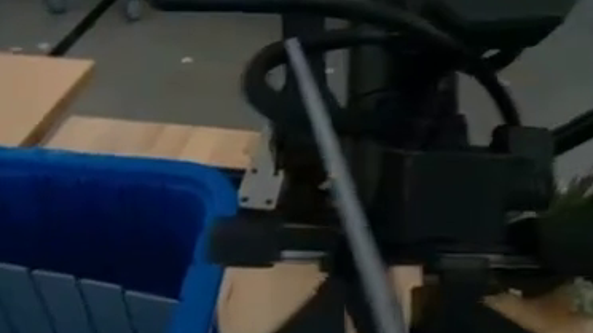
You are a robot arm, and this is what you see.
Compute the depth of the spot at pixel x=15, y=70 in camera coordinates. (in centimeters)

91.9 centimeters

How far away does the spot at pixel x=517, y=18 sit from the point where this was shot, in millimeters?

166 millimeters

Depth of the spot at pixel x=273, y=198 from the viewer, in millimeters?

636 millimeters

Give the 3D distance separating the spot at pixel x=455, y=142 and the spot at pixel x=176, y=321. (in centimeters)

19.3 centimeters

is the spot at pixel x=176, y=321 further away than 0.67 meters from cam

No

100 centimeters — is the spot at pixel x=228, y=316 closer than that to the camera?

Yes

